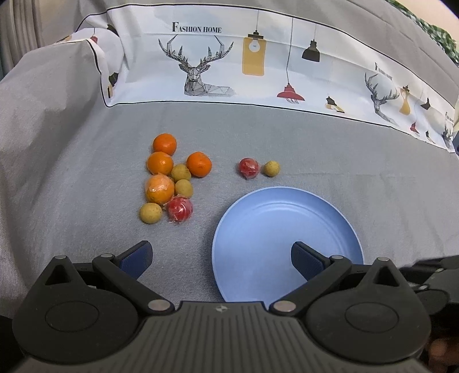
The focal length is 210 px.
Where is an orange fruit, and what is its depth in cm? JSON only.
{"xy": [198, 162], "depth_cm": 30.3}
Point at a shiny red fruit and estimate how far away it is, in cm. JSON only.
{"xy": [249, 167], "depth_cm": 31.7}
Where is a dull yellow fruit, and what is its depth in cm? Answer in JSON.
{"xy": [184, 188], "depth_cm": 28.3}
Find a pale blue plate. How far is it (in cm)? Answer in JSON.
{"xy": [257, 232], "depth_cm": 26.9}
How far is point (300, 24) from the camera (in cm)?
42.4
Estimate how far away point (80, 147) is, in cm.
32.0
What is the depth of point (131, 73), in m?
0.460
